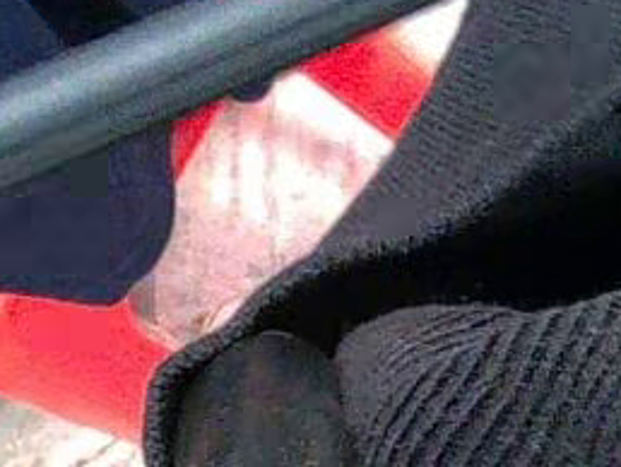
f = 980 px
Q: Order pixel 489,391 and pixel 275,148 by distance to the camera: which is closest? Answer in a sentence.
A: Of pixel 275,148 and pixel 489,391, the one nearer the lens is pixel 489,391.
Q: What distance separates pixel 460,393 from the camera? Answer in a sentence.
A: Pixel 460,393 lies at roughly 6.6 cm from the camera.
Q: Camera-wise, pixel 475,61 or pixel 545,451, which is closer? Answer in a sentence.
A: Comparing pixel 475,61 and pixel 545,451, the smaller distance from the camera belongs to pixel 545,451.
